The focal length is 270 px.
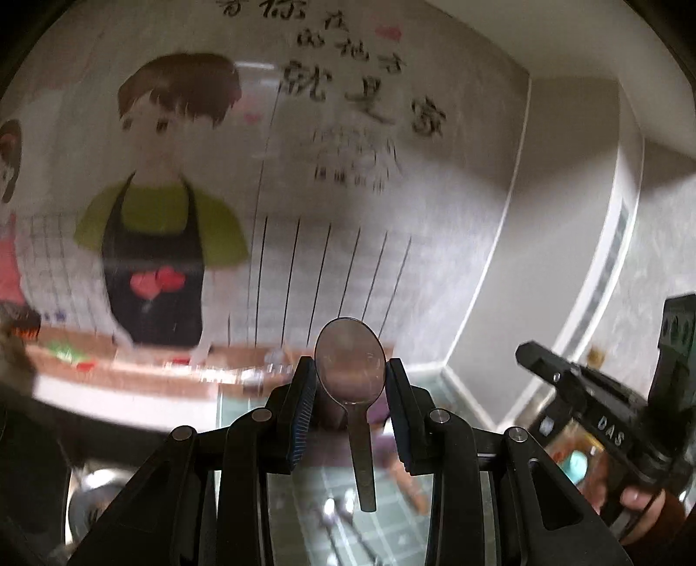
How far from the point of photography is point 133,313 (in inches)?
11.60

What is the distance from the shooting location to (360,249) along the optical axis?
362 millimetres

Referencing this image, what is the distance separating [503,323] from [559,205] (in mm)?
224

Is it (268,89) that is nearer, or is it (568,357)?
(268,89)

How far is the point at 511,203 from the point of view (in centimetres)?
39.2

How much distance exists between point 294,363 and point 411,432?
371mm

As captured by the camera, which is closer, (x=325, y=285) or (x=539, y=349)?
(x=539, y=349)

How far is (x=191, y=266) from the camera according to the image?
29.9cm

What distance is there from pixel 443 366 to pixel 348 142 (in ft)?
1.55

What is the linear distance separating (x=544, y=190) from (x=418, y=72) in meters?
0.27

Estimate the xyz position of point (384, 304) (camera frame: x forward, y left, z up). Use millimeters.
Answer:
(421, -56, -16)

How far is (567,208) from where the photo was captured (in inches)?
11.35

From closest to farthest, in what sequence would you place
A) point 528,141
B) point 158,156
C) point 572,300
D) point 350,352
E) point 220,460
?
1. point 220,460
2. point 350,352
3. point 158,156
4. point 572,300
5. point 528,141

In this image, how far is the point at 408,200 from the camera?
0.35 meters

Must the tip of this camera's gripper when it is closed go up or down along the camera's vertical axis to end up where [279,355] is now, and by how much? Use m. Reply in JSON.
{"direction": "down", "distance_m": 0.061}

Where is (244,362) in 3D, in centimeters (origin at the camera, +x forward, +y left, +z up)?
(39.3, 16.6, -10.9)

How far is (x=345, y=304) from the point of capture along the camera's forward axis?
1.308ft

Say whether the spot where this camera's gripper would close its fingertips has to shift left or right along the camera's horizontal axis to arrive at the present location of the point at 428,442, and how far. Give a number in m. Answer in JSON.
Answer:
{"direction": "right", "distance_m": 0.024}

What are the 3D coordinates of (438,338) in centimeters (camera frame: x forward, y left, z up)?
(50.4, -17.6, -8.7)

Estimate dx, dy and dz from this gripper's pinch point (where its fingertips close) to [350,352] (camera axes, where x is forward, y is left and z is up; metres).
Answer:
(-0.007, -0.001, 0.007)

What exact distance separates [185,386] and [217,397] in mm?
59

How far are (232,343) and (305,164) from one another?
0.890ft

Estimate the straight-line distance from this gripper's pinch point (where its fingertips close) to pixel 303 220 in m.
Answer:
0.23

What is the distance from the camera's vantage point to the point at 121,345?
306 millimetres

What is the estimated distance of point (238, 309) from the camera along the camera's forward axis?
0.35 metres

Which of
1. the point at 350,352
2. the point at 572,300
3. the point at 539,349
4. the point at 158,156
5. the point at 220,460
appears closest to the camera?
the point at 220,460

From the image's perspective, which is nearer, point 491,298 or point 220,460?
point 220,460
